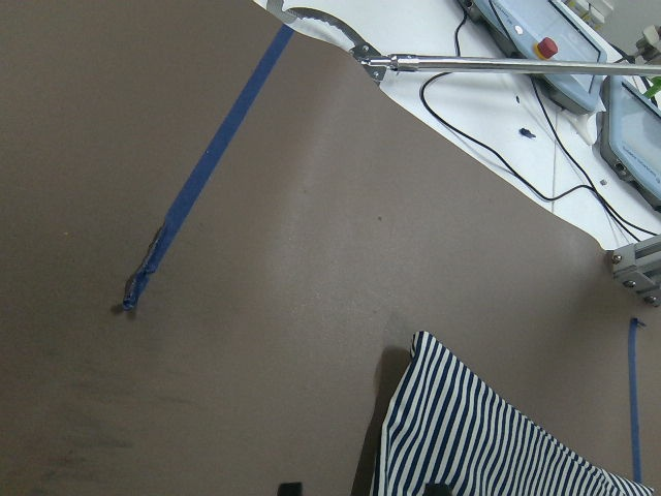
Checking: how far is the surface at (375, 252) from my camera right now?
(A) 331 millimetres
(B) 1212 millimetres
(C) 633 millimetres
Answer: A
State how much farther from the camera the surface at (527, 34) is than the surface at (207, 206).
(A) 918 millimetres
(B) 441 millimetres
Answer: B
Find the distance between the surface at (5, 23) and the camera.
(A) 817 millimetres
(B) 464 millimetres
(C) 264 millimetres
Answer: C
Which has more distance from the camera: the surface at (263, 438) or the surface at (357, 150)?
(A) the surface at (357, 150)
(B) the surface at (263, 438)
Answer: A
camera to the surface at (274, 462) distance pls
(A) 151 millimetres
(B) 246 millimetres
Answer: B
Kindly provide the distance between the surface at (375, 252) and the surface at (527, 34).
(A) 575 millimetres
(B) 1031 millimetres
Answer: A
How far apart are the surface at (274, 462) and the surface at (5, 23) in real space, point to point?
(A) 130 millimetres
(B) 280 millimetres
Answer: B
